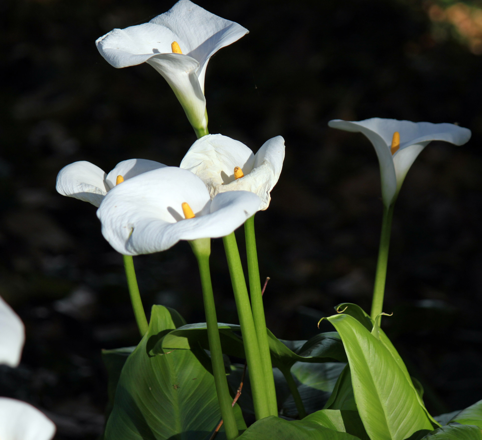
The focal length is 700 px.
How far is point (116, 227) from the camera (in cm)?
49.3
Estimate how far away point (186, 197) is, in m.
0.54
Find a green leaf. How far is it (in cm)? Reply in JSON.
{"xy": [292, 430], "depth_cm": 52.9}
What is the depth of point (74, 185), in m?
0.59
